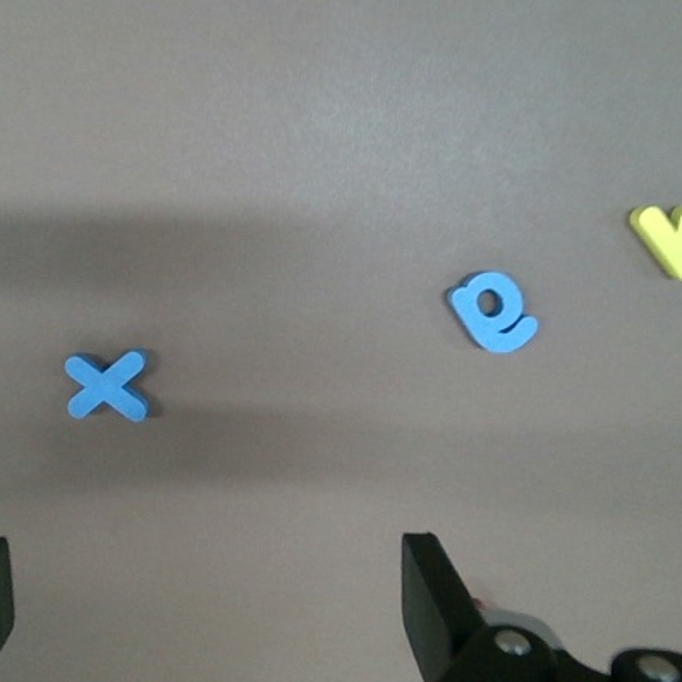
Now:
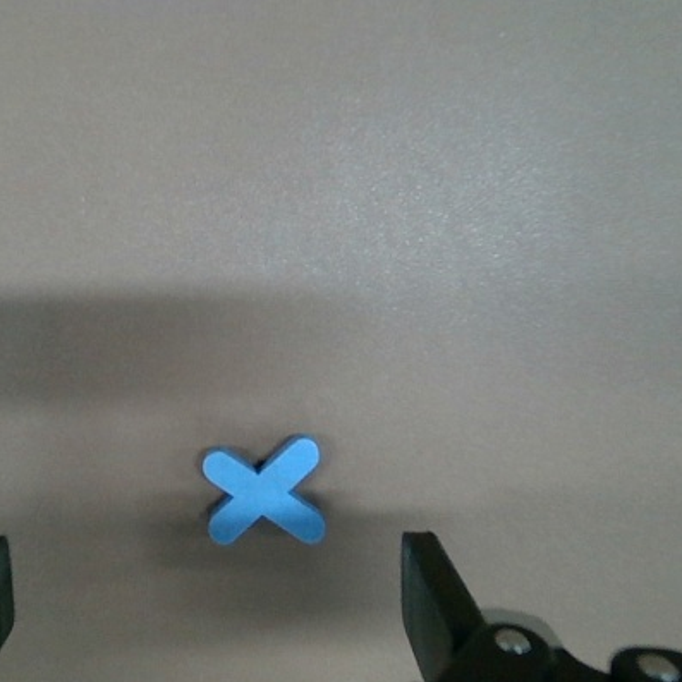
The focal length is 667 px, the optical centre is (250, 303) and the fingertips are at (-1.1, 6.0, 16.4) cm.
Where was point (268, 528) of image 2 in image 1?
[107, 409]
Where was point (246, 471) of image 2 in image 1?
[94, 371]
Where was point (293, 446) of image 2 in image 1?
[125, 356]
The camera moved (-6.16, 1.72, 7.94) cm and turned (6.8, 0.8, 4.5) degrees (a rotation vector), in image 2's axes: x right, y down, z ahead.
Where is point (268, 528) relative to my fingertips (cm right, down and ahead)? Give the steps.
Same point in image 1: (107, 409)
Lens distortion: small
Corrected for the turn = (107, 409) rotated by (-6.8, -0.8, -4.5) degrees = (105, 504)
Disparity in x = 105 − 268 = -163 px
Pixels from centre = 105 − 250 = -145 px
Depth = (focal length × move right − pixels from centre × move ahead) ÷ disparity = (667 × (-6.16) − (-145) × 7.94) ÷ (-163) = (-4108.72 − (-1151.3)) ÷ (-163) = -2957.42 ÷ (-163) = 18.1 cm
Right of the camera = (x − centre x) × depth ÷ focal length = (268 − 250) × 18.1 ÷ 667 = 0.5 cm
Down from the camera = (y − centre y) × depth ÷ focal length = (528 − 303) × 18.1 ÷ 667 = 6.1 cm
Offset = (right, down, depth) − fingertips = (0.5, 6.1, 18.1) − (-1.1, 6.0, 16.4) = (1.6, 0.1, 1.7) cm
Is that point where the fingertips would close? no
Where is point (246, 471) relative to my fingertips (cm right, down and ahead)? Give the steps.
Same point in image 1: (94, 371)
Lens distortion: small
Corrected for the turn = (94, 371) rotated by (-6.8, -0.8, -4.5) degrees = (90, 465)
Disparity in x = 90 − 246 = -156 px
Pixels from centre = 90 − 250 = -160 px
Depth = (focal length × move right − pixels from centre × move ahead) ÷ disparity = (667 × (-6.16) − (-160) × 7.94) ÷ (-156) = (-4108.72 − (-1270.4)) ÷ (-156) = -2838.32 ÷ (-156) = 18.2 cm
Right of the camera = (x − centre x) × depth ÷ focal length = (246 − 250) × 18.2 ÷ 667 = -0.1 cm
Down from the camera = (y − centre y) × depth ÷ focal length = (471 − 303) × 18.2 ÷ 667 = 4.6 cm
Offset = (right, down, depth) − fingertips = (-0.1, 4.6, 18.2) − (-1.1, 6.0, 16.4) = (1.0, -1.4, 1.8) cm
Is that point where the fingertips would close? no
